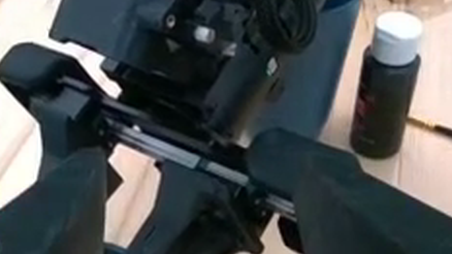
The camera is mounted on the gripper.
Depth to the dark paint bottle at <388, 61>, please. Roughly 14.6 in
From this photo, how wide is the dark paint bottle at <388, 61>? Roughly 1.3 in
